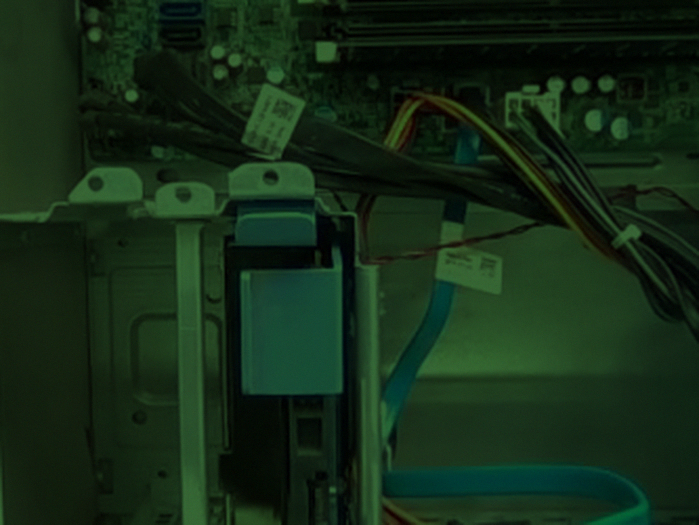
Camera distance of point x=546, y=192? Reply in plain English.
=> The distance from the camera to point x=546, y=192 is 25.9 cm.
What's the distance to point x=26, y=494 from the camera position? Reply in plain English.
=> Point x=26, y=494 appears at a camera distance of 23.6 cm.
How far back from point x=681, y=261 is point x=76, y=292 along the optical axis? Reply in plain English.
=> How much farther point x=76, y=292 is than point x=681, y=261 from the camera: 5.0 cm.
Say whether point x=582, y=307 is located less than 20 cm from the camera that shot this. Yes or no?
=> no
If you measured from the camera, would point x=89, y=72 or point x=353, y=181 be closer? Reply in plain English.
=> Comparing point x=89, y=72 with point x=353, y=181, the nearer to the camera is point x=353, y=181.
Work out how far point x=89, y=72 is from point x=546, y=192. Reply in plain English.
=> The real-world distance between point x=89, y=72 and point x=546, y=192 is approximately 16.8 cm.
